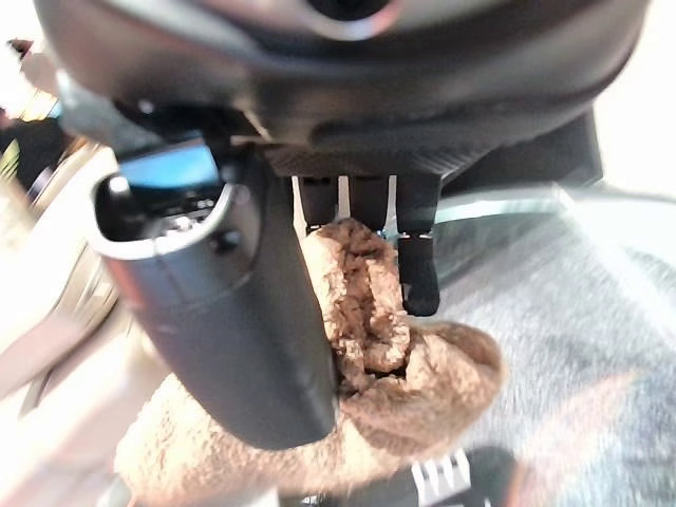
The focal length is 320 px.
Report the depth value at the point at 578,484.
11.8 cm

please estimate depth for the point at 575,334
13.9 cm

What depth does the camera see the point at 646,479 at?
10.8 cm

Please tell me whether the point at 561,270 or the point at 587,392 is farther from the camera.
the point at 561,270

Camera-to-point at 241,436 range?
7.9 cm

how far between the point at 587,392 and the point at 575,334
2.5 cm

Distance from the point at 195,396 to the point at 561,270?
15.8 cm

